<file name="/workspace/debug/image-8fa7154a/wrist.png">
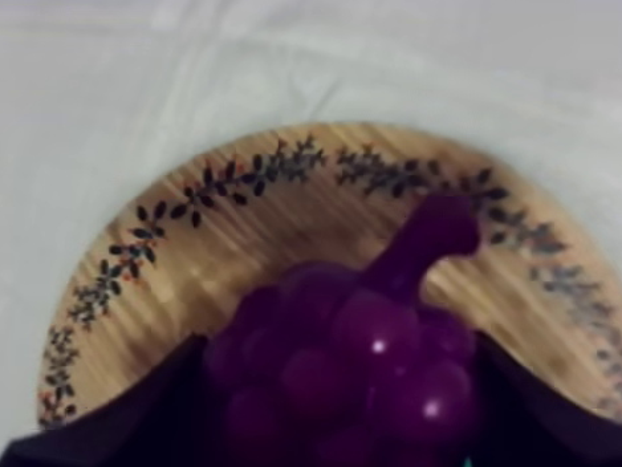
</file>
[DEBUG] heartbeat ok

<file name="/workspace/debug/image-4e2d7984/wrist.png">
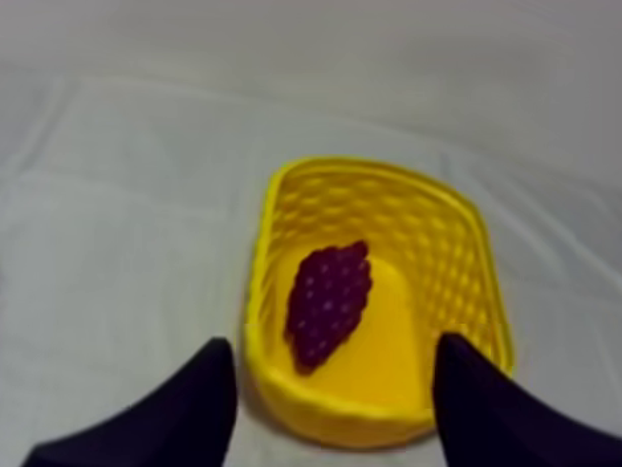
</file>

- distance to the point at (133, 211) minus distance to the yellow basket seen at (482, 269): 7.3 cm
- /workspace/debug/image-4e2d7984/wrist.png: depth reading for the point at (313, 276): 41.5 cm
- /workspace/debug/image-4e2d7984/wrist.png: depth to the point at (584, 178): 70.4 cm
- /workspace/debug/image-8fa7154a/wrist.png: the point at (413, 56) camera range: 25.5 cm
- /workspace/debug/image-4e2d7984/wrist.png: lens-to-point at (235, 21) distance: 57.3 cm
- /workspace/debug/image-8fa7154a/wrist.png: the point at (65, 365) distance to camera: 24.3 cm
